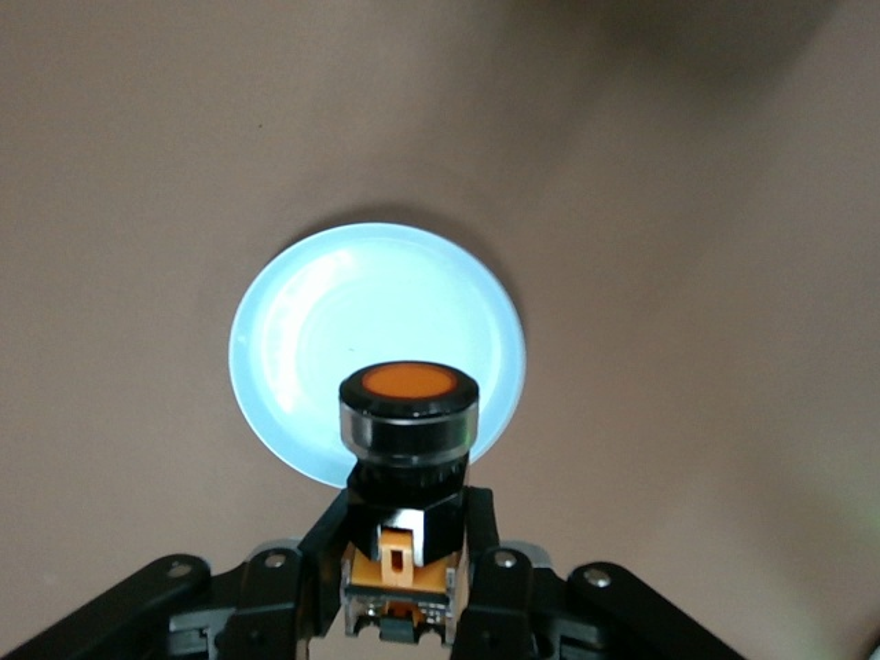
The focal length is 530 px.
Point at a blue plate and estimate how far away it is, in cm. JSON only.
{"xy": [318, 323], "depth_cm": 33.5}
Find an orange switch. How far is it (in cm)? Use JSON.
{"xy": [409, 440], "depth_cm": 12.2}
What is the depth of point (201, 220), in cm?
31.6
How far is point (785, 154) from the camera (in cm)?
33.0
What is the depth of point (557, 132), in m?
0.315
